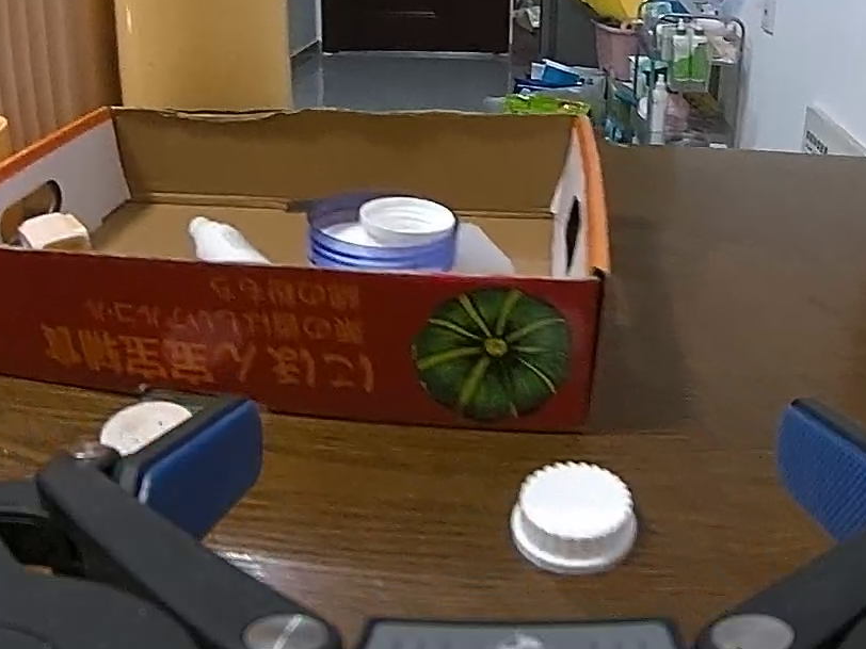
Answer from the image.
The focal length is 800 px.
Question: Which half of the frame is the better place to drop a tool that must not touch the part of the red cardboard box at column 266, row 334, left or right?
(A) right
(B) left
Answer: A

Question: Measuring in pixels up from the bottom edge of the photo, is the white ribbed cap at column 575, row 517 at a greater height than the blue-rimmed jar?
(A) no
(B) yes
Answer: A

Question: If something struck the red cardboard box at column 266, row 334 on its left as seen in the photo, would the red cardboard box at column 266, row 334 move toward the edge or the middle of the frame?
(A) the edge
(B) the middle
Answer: B

